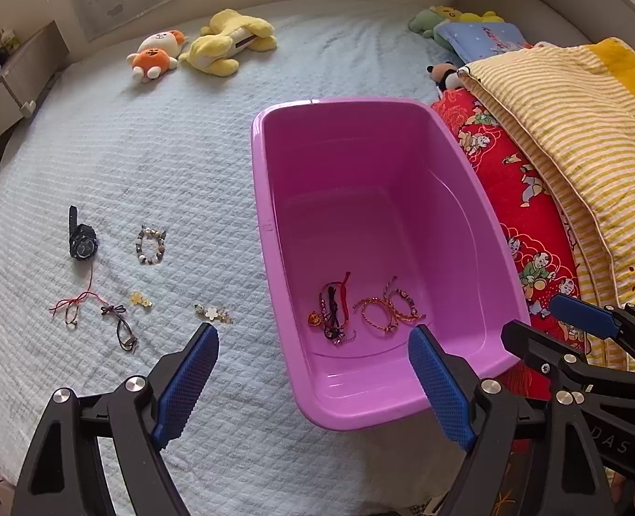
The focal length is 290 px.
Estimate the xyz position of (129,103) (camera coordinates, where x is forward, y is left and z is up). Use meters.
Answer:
(0.544, 0.491, 0.399)

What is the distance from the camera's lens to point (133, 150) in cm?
49.4

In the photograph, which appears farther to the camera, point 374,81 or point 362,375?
point 374,81

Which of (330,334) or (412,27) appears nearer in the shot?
(330,334)

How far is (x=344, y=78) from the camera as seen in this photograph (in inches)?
23.62

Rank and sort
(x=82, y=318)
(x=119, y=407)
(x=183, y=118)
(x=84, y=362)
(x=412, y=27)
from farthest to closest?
(x=412, y=27), (x=183, y=118), (x=82, y=318), (x=84, y=362), (x=119, y=407)

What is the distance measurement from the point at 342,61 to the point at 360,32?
0.735 ft

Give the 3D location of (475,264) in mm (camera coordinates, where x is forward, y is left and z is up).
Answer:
(315, -196, -9)

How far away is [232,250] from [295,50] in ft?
1.968

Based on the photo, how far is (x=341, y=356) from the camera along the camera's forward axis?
0.395m

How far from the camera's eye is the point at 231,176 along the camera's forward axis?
1.587 ft

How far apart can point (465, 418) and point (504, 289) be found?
10.13 inches

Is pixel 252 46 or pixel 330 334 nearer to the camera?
pixel 330 334

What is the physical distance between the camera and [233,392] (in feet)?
1.190

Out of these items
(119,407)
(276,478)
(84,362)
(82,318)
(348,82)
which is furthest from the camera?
(348,82)

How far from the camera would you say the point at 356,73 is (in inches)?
24.07

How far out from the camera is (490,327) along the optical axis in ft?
0.953

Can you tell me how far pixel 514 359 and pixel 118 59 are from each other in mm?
1257

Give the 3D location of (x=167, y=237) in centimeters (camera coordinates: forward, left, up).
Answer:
(43.7, 25.4, 3.3)

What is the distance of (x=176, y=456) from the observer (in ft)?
1.039

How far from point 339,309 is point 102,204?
0.500m

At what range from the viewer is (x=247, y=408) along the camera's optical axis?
0.358 m

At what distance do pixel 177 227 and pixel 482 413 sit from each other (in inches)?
19.02
